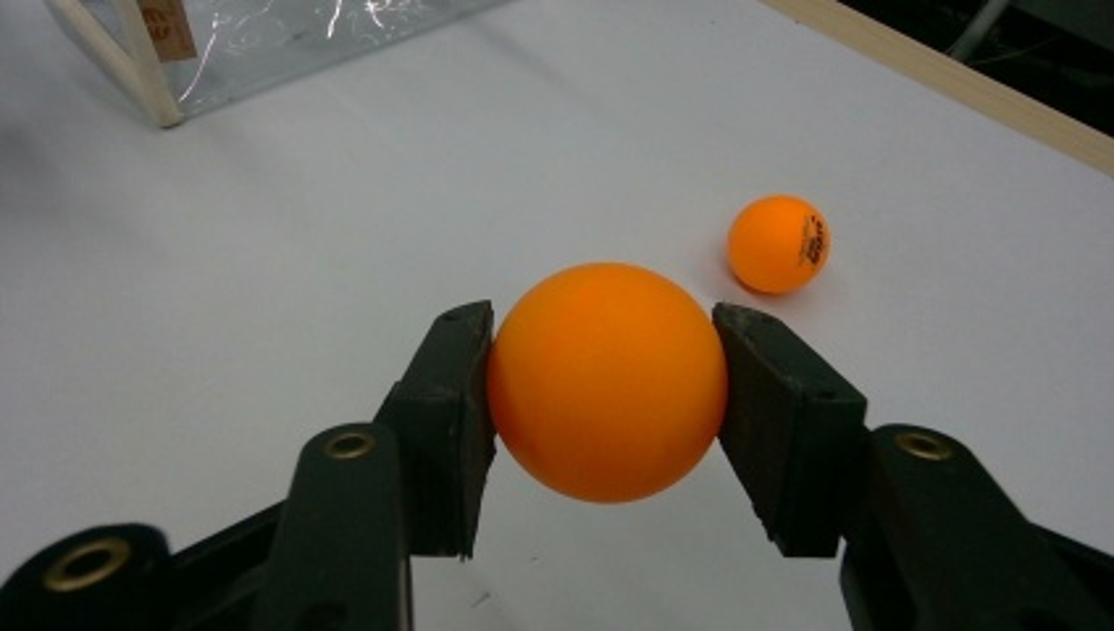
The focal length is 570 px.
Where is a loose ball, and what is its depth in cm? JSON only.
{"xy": [781, 243], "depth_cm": 21.9}
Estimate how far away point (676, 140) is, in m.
0.30
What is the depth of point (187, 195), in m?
0.25
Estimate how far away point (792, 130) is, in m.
0.31
